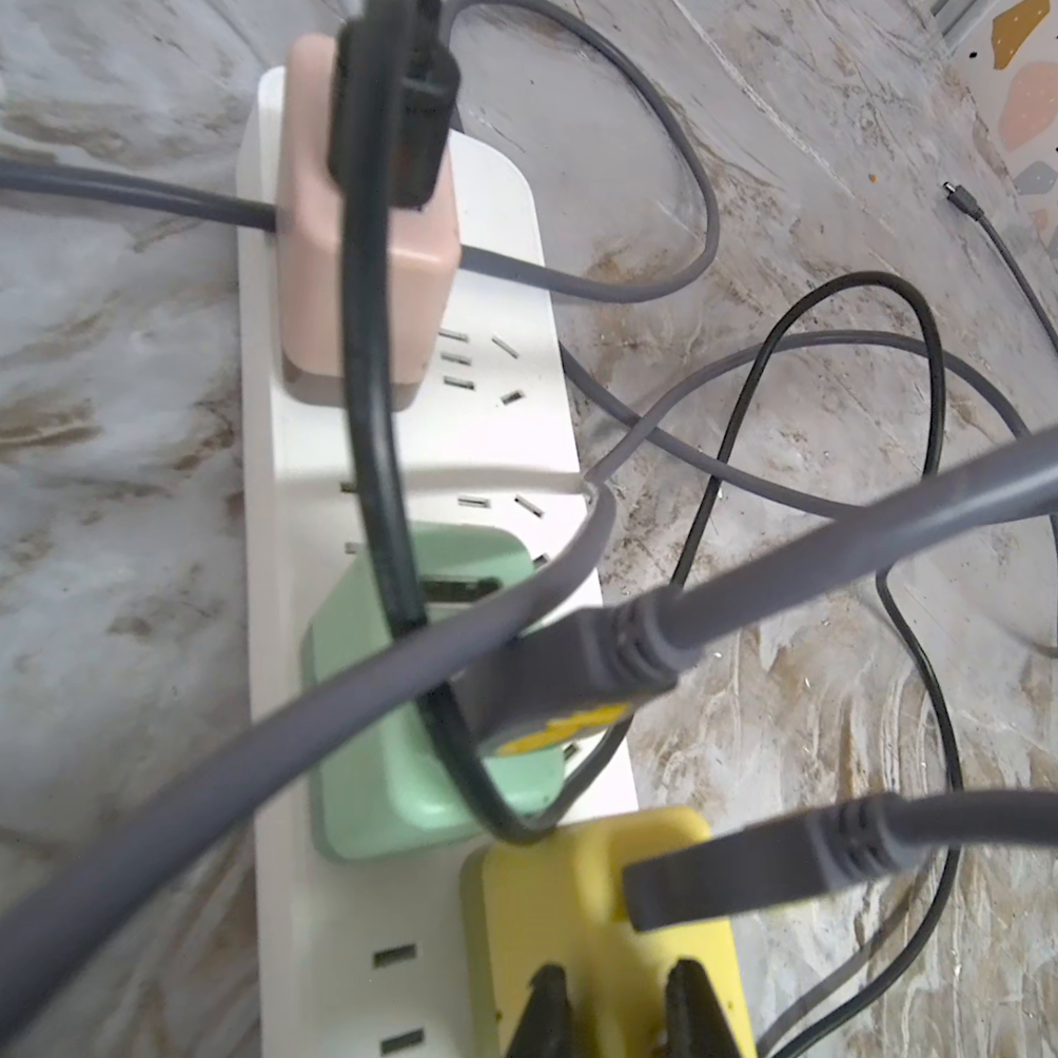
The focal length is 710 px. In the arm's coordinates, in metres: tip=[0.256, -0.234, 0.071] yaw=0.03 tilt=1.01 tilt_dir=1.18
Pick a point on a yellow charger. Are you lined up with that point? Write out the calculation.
Yellow charger: pixel (555, 905)
Where the gripper would land, going straight down: (614, 1002)
Gap right in the image ≈ -0.006 m
Gap up in the image ≈ 0.011 m
Image right, in the arm's axes = (cos(yaw), sin(yaw)) = (cos(0.03), sin(0.03)) = (1.000, 0.030)
Image up, in the arm's axes = (-sin(yaw), cos(yaw)) = (-0.030, 1.000)
Move = gap right × image right + gap up × image up = -0.006 × (1.000, 0.030) + 0.011 × (-0.030, 1.000) = (-0.006, 0.011) m
Target = tip + move = (0.256, -0.234) + (-0.006, 0.011) = (0.250, -0.223) m
Length of the move = √((-0.006)² + 0.011²) = 0.013 m
Lined up (within 0.02 m)? 0.013 < 0.02, so yes
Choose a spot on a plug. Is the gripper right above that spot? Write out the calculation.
Plug: pixel (719, 874)
Where the gripper would land, going straight down: (614, 1002)
Gap right in the image ≈ -0.001 m
Gap up in the image ≈ 0.014 m
Image right, in the arm's axes = (cos(yaw), sin(yaw)) = (cos(0.03), sin(0.03)) = (1.000, 0.030)
Image up, in the arm's axes = (-sin(yaw), cos(yaw)) = (-0.030, 1.000)
Move = gap right × image right + gap up × image up = -0.001 × (1.000, 0.030) + 0.014 × (-0.030, 1.000) = (-0.001, 0.014) m
Target = tip + move = (0.256, -0.234) + (-0.001, 0.014) = (0.255, -0.220) m
Length of the move = √((-0.001)² + 0.014²) = 0.014 m
Lined up (within 0.02 m)? 0.014 < 0.02, so yes
